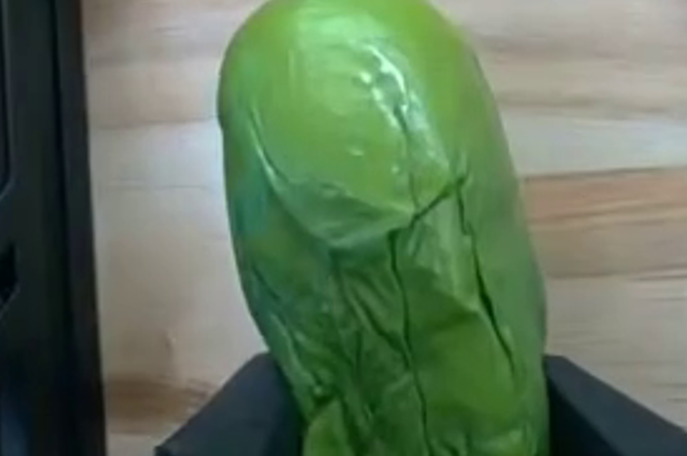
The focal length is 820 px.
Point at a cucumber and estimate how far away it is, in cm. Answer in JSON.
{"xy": [374, 196], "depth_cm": 8.2}
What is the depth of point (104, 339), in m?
0.161
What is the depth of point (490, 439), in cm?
8.6
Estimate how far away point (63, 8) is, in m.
0.155
